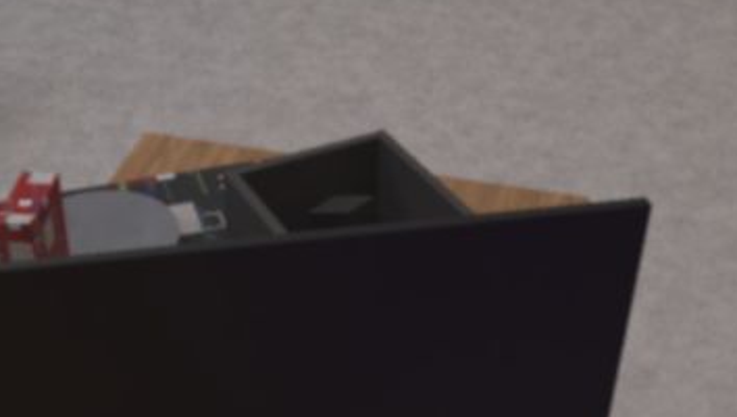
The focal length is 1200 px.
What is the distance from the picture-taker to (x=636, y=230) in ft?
2.229

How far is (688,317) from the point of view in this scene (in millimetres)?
2539

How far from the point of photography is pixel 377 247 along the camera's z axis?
2.121ft

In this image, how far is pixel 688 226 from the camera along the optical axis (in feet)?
9.254

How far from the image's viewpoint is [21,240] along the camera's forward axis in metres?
1.131

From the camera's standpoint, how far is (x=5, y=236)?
1.129 meters

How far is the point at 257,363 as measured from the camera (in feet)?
2.211

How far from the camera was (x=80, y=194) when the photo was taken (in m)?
1.422

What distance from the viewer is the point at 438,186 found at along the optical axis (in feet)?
4.198
